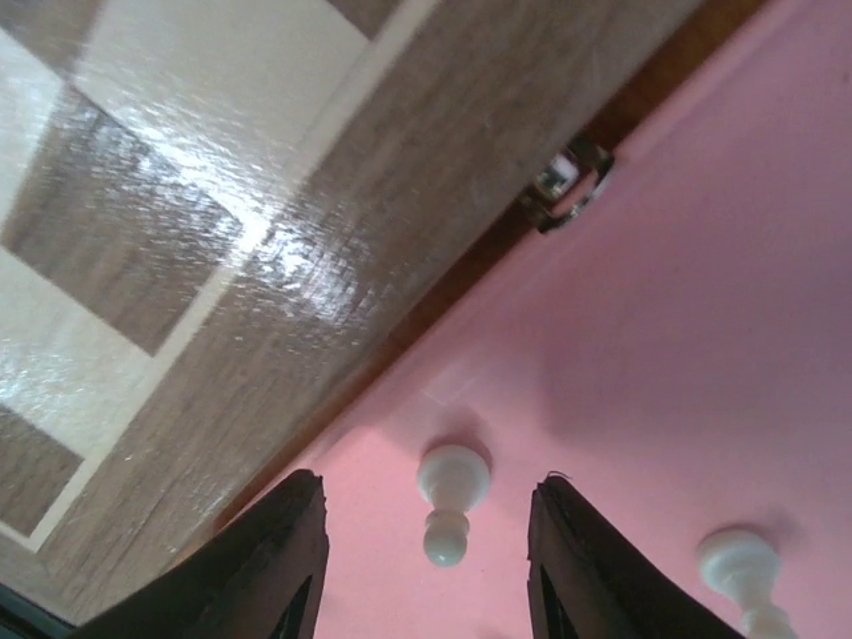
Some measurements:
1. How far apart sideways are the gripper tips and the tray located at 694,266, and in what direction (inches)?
Close to 2in to the right.
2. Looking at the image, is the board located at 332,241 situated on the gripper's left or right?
The board located at 332,241? left.
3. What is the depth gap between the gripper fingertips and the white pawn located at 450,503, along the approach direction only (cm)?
Roughly 1cm.
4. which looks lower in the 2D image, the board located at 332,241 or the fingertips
In the 2D image, the fingertips appear lower than the board located at 332,241.
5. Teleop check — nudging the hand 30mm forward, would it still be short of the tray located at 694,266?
no
